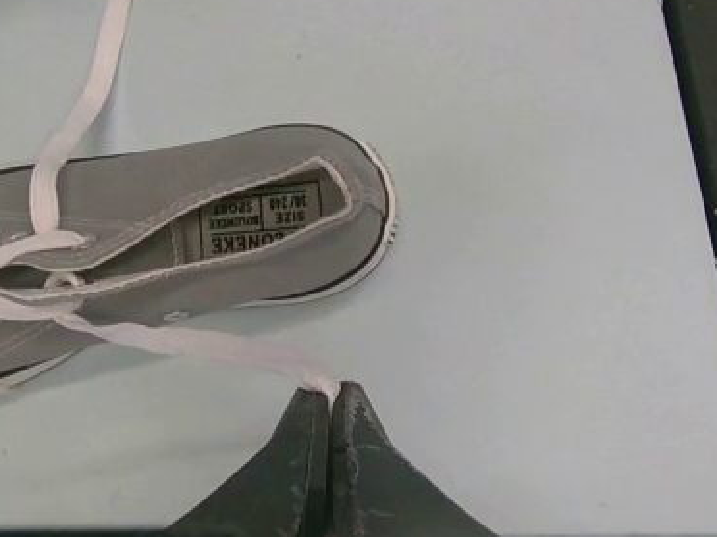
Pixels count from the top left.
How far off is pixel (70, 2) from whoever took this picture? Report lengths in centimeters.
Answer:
Somewhere near 31.4cm.
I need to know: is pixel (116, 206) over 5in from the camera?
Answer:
Yes.
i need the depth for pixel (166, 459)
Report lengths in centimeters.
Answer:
Estimated at 30.8cm.
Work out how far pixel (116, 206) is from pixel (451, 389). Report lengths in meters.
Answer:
About 0.141m, straight-line.
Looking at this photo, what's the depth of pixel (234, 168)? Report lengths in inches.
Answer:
Roughly 9.9in from the viewpoint.
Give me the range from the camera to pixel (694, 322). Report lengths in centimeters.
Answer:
Somewhere near 28.0cm.
